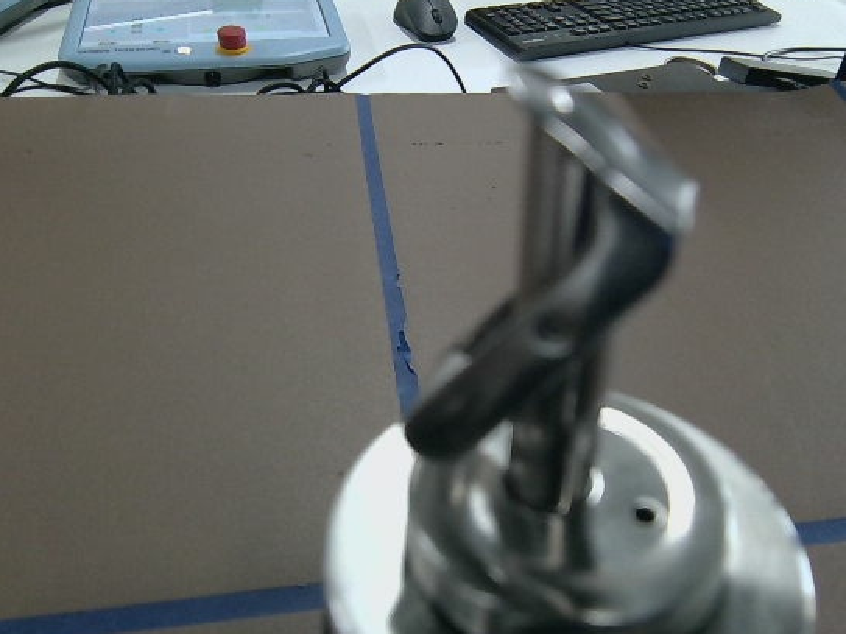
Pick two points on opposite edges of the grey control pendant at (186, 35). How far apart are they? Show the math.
Real size ~ 29.7 cm
Edges: (62, 39), (344, 31)
Size in pixels = sqrt((344 - 62)**2 + (39 - 31)**2) = 282 px
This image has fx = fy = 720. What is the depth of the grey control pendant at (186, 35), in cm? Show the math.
Distance = focal length * real size / size in pixels = 720 * 29.7 / 282 = 75.8 cm
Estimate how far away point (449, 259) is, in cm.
40.7
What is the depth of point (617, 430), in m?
0.169
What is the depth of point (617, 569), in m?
0.142
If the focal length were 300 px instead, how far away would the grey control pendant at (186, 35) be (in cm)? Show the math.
Distance = focal length * real size / size in pixels = 300 * 29.7 / 282 = 31.6 cm
